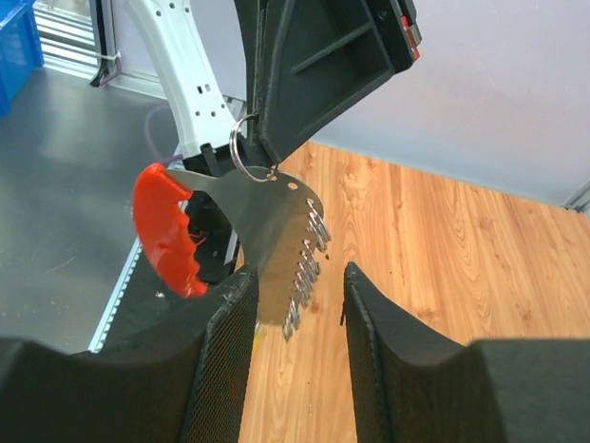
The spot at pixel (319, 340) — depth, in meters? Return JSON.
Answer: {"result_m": 0.523}
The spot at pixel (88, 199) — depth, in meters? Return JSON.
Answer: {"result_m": 0.575}
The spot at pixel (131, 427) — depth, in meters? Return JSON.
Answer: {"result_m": 0.055}
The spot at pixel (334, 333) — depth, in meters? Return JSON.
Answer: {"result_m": 0.534}
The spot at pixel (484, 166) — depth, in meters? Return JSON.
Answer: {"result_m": 0.853}
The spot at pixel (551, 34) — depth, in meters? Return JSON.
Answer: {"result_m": 0.641}
